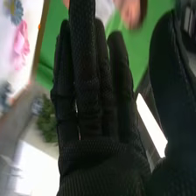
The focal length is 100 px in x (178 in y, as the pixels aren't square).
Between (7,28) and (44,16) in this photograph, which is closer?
(7,28)

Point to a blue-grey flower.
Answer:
(17,12)

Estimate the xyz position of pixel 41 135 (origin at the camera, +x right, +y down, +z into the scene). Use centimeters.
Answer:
(-116.7, 43.4, 199.9)

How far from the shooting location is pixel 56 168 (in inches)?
82.65

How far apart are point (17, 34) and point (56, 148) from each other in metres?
2.10

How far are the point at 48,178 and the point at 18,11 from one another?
2375mm

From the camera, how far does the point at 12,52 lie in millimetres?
235

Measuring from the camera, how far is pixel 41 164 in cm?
204.6

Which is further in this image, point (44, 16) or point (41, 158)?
point (41, 158)

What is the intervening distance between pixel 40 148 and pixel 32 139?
19.3 centimetres

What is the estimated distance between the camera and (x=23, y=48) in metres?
0.25

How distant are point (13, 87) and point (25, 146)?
2150 millimetres

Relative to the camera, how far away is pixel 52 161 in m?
2.06

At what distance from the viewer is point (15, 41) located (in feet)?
0.76

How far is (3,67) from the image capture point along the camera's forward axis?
0.736 ft

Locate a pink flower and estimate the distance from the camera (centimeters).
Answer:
(21, 45), 24.3 centimeters

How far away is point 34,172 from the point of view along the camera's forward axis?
204.7cm

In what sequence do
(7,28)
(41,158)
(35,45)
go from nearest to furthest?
(7,28), (35,45), (41,158)

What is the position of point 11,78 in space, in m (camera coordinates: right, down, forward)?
(-0.228, -0.028, 0.256)
